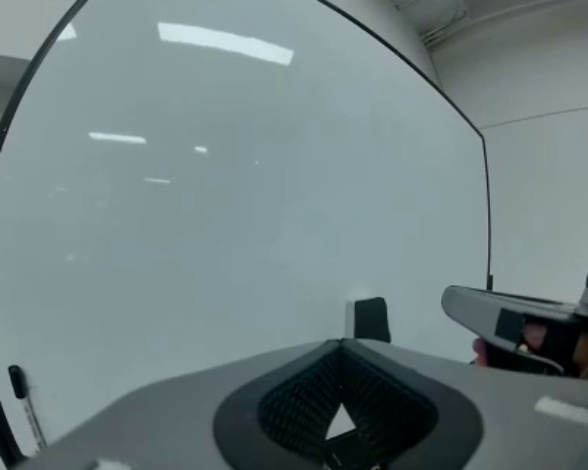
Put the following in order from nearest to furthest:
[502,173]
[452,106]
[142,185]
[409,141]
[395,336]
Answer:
[142,185], [395,336], [409,141], [452,106], [502,173]

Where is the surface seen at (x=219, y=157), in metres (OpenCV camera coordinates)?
(-0.096, -0.097, 0.274)

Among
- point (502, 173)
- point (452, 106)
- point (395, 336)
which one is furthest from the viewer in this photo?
point (502, 173)

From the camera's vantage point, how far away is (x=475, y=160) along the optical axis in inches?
23.54

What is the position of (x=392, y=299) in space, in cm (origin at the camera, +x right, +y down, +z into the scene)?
(18.0, 12.3, 37.6)

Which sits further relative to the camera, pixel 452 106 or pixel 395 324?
pixel 452 106

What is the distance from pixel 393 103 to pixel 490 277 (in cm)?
70.8

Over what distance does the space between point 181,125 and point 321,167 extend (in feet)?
0.665

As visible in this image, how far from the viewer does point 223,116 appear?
277mm

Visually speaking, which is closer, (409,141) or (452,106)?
(409,141)

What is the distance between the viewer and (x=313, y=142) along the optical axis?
1.077ft

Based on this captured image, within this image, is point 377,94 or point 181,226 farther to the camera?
point 377,94

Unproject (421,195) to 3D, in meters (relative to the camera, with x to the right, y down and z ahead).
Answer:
(0.281, -0.091, 0.434)

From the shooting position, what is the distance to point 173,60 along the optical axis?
24.8 cm

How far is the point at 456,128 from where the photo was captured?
0.551 m

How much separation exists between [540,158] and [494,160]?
11.69 inches

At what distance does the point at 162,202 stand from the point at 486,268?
904 mm

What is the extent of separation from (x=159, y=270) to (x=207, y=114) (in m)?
0.197

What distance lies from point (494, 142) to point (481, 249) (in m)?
1.053

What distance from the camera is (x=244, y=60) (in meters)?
0.287

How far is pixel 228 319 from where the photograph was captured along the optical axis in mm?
267

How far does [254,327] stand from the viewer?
0.278 meters

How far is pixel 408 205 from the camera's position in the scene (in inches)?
16.17
